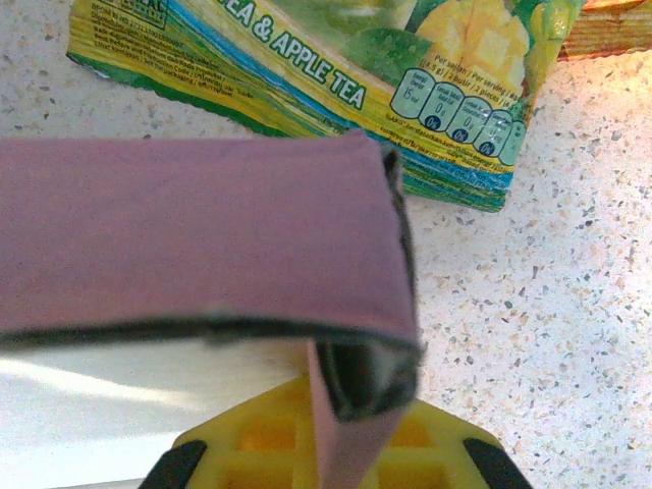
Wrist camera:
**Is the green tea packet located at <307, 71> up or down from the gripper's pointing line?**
Move the gripper up.

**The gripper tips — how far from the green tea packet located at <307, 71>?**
The gap is 8.4 cm.

